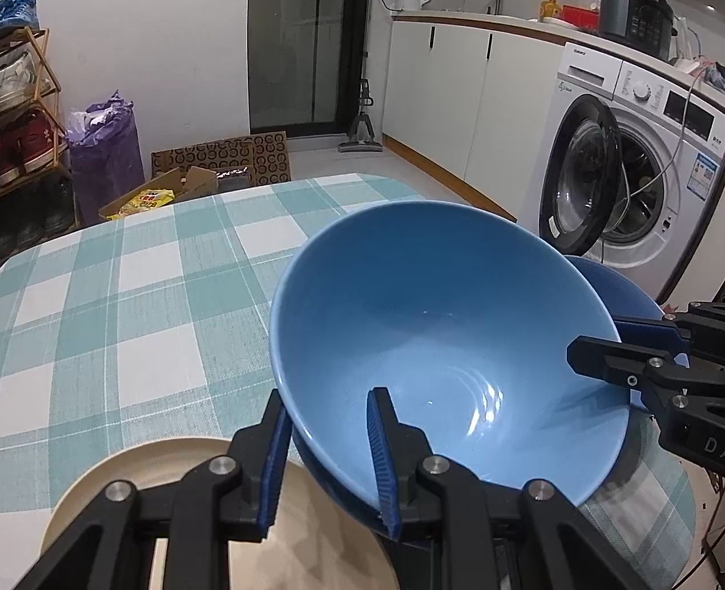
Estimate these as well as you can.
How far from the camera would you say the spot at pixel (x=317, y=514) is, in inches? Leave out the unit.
6.4
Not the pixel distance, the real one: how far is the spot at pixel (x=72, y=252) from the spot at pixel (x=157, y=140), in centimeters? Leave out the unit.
83.1
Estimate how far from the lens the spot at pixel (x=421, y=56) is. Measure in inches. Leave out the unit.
58.8
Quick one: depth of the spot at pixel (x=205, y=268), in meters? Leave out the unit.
0.348
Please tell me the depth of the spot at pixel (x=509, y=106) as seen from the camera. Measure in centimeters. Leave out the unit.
117.0
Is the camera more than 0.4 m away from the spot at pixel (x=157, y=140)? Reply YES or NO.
YES.
